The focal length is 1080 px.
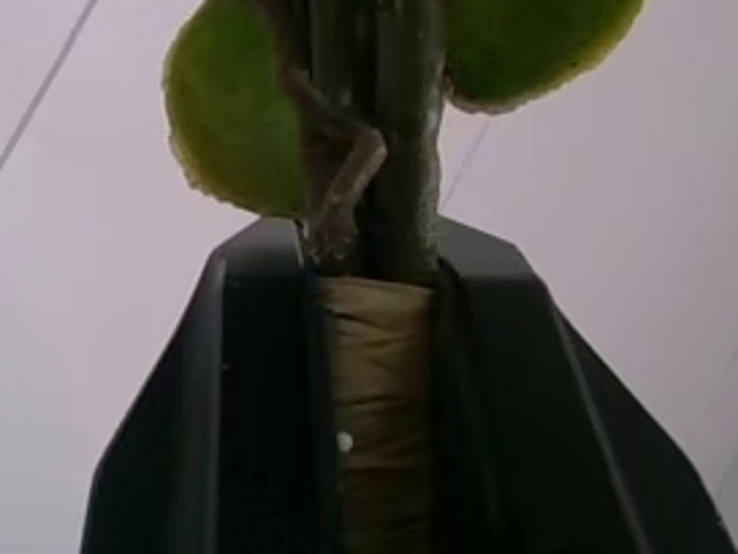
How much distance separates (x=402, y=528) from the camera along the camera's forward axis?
0.259ft

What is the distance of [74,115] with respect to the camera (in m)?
0.584

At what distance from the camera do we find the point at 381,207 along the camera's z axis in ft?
0.277

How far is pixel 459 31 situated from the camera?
9.0cm

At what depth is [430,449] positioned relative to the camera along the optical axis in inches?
3.15

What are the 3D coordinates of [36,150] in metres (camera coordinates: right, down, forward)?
(-0.184, -0.070, 0.577)

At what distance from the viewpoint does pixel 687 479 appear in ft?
0.235

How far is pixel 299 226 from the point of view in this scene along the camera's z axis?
0.297 feet

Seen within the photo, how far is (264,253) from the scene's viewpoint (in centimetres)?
8.6

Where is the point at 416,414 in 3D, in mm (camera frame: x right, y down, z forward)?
(3, 10, 80)

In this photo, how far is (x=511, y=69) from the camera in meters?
0.093

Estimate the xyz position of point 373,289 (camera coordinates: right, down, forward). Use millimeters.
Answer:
(0, 1, 81)
